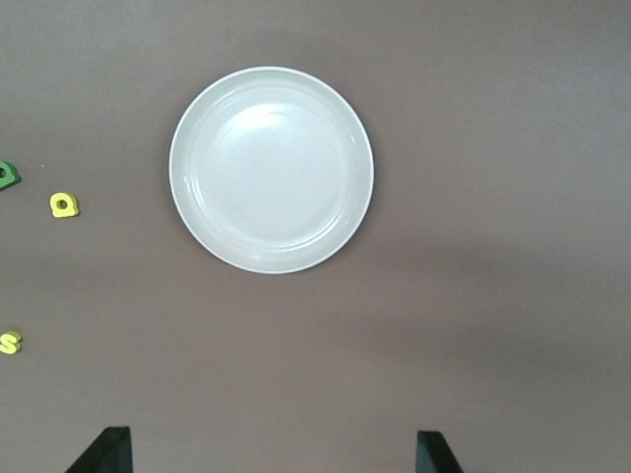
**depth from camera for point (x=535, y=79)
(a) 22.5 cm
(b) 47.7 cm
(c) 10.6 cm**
b

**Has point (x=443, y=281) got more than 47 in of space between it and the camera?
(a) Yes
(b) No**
b

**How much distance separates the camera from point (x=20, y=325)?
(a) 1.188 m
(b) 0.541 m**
b

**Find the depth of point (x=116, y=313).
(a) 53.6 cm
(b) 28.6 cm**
a

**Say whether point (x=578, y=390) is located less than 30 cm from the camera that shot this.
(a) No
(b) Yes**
a

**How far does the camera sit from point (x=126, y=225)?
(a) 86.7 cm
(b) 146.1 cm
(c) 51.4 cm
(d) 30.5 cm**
c

